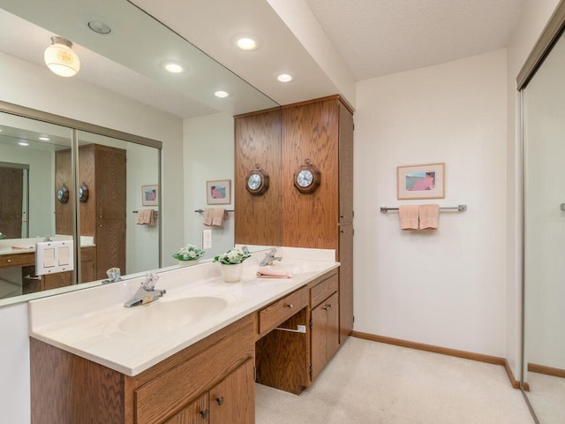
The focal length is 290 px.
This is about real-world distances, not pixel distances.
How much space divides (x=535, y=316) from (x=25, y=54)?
2986 millimetres

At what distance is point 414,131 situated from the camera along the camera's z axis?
105 inches

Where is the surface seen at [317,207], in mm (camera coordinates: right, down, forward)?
(312, -43, 2568)

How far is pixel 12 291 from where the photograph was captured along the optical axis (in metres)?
1.05

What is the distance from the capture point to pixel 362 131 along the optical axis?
9.43 ft

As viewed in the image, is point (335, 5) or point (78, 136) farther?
point (335, 5)

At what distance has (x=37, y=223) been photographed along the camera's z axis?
114cm

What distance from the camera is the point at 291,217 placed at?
2.68 metres

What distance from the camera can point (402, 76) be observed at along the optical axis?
2717mm

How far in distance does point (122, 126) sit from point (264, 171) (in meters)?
1.33

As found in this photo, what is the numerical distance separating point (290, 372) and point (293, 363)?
0.25ft

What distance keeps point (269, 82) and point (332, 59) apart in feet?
1.72

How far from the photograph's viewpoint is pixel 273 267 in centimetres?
234

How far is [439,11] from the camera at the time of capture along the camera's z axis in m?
1.92

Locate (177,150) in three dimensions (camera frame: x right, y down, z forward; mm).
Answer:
(-662, -385, 1800)

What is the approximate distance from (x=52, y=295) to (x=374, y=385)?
210cm

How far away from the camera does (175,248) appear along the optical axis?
174cm

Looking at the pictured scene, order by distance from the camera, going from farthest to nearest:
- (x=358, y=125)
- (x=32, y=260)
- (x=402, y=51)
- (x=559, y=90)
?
(x=358, y=125)
(x=402, y=51)
(x=559, y=90)
(x=32, y=260)

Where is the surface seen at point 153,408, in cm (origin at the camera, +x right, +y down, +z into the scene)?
(-40, 60, 88)

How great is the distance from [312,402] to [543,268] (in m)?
1.68

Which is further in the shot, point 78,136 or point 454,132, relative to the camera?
point 454,132

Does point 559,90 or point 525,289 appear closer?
point 559,90

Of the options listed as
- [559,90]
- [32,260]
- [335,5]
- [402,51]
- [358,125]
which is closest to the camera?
[32,260]
